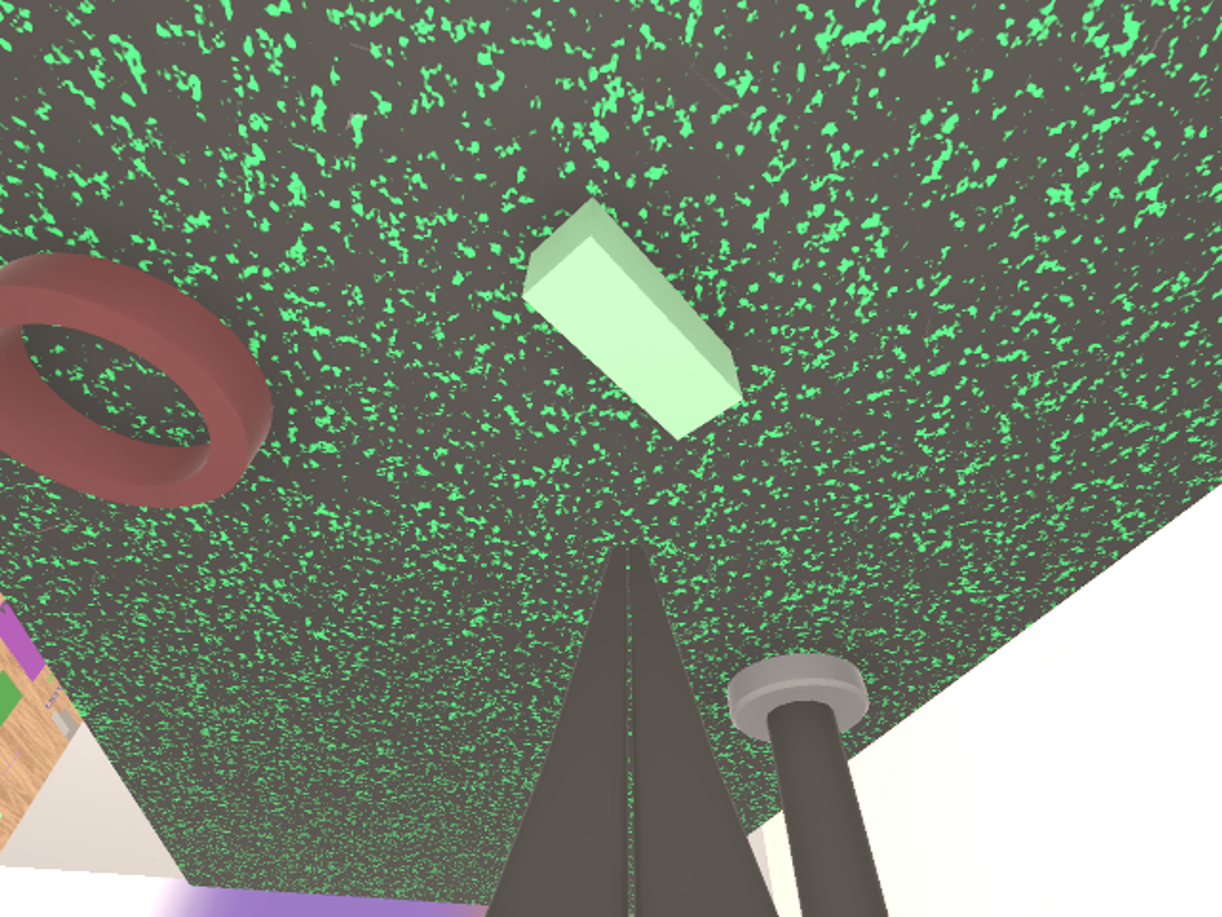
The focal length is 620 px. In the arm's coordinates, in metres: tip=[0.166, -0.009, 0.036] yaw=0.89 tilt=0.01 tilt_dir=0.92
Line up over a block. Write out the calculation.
Block: at (631, 321)
Where the gripper would land: (623, 365)
Error right in the image ≈ 0.003 m
Error up in the image ≈ 0.017 m
Image right, in the arm's axes = (cos(yaw), sin(yaw)) = (cos(0.89), sin(0.89)) = (0.629, 0.777)
Image up, in the arm's axes = (-sin(yaw), cos(yaw)) = (-0.777, 0.629)
Move = error right * image right + error up * image up = 0.003 * (0.629, 0.777) + 0.017 * (-0.777, 0.629) = (-0.011, 0.013) m
Goal = tip + move = (0.166, -0.009) + (-0.011, 0.013) = (0.155, 0.004) m
Length of the move = sqrt((-0.011)^2 + 0.013^2) = 0.017 m
Already lined up (within 0.02 m)? 0.017 < 0.02, so yes
